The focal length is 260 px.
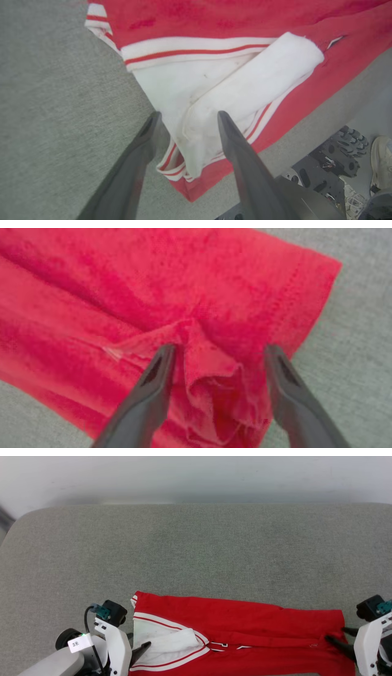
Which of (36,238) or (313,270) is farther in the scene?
(36,238)

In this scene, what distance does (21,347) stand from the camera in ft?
0.47

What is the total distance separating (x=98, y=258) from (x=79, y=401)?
7.5 centimetres

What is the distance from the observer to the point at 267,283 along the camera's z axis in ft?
0.38

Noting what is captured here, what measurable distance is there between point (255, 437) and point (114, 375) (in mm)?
79

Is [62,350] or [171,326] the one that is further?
[62,350]

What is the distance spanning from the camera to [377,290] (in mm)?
113

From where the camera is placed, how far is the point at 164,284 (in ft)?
0.42

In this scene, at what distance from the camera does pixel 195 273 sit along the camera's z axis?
124 mm

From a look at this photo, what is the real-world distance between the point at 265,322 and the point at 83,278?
9.6 centimetres

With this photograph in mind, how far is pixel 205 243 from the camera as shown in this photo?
12.2cm

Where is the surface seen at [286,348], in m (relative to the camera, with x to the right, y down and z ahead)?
(0.043, 0.005, 0.117)

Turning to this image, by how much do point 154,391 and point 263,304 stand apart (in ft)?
0.21

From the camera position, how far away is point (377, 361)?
0.11m

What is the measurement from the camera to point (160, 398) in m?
0.09

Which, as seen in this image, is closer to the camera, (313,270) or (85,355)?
(313,270)

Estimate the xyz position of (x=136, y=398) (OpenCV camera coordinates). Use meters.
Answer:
(-0.019, 0.019, 0.082)

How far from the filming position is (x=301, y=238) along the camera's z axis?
119 millimetres

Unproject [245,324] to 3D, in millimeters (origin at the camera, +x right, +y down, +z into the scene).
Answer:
(24, -7, 119)

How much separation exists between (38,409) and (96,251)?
3.82 inches

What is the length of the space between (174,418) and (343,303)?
3.89 inches
